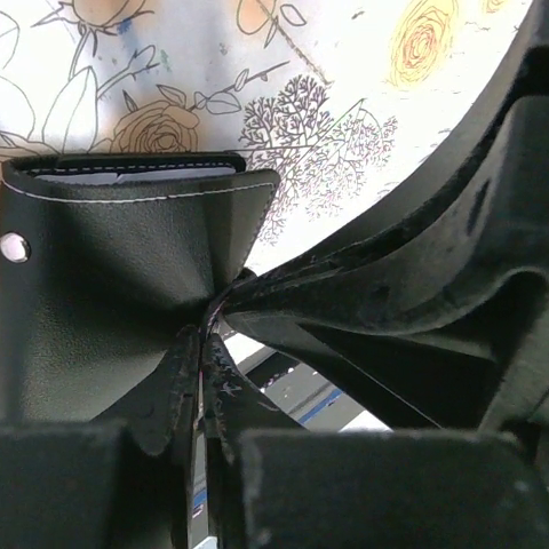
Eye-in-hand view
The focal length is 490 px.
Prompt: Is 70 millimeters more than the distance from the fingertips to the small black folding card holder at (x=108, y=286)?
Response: Yes

